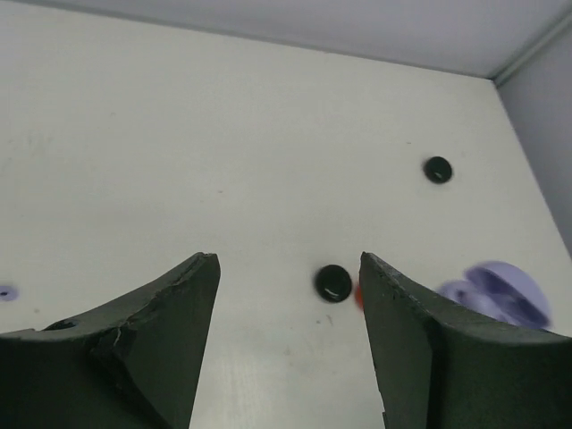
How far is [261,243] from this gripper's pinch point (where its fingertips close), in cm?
30.3

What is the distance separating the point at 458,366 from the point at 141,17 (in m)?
0.650

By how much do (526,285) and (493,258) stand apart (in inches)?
17.41

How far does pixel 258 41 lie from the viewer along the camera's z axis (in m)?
0.597

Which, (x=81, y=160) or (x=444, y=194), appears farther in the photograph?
(x=444, y=194)

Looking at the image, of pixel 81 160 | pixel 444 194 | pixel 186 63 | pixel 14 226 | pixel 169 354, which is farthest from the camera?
pixel 444 194

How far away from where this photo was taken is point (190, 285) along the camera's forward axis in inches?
4.46

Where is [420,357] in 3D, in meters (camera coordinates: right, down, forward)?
(0.031, 0.032, 0.080)

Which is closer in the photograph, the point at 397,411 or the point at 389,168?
the point at 397,411

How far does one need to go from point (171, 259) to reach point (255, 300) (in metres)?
0.110

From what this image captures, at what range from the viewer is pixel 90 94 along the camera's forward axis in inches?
18.18

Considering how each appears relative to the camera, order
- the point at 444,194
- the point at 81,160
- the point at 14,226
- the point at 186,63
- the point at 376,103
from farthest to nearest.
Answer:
the point at 376,103, the point at 444,194, the point at 186,63, the point at 81,160, the point at 14,226

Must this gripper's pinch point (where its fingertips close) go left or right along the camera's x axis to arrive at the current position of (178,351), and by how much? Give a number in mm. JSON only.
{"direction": "left", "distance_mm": 31}

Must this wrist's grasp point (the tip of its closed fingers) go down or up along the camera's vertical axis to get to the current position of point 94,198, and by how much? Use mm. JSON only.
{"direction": "up", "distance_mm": 41}

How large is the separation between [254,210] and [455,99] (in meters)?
0.501

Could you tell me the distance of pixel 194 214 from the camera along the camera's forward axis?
44.0 cm

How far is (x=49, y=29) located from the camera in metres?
0.483

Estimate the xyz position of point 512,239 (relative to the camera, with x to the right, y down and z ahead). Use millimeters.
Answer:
(385, 37, 590)

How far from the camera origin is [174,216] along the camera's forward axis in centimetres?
43.1

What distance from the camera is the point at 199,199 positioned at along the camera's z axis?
44.9 centimetres

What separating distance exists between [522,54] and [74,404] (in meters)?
0.932

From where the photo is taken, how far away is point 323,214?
496mm

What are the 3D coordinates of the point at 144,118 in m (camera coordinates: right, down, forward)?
(-0.192, -0.135, 0.471)

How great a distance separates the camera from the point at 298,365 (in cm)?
40.5

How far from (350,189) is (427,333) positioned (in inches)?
18.28

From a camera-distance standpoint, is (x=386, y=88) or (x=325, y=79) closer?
(x=325, y=79)

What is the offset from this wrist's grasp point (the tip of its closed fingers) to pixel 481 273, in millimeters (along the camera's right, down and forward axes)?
(100, 11, 29)
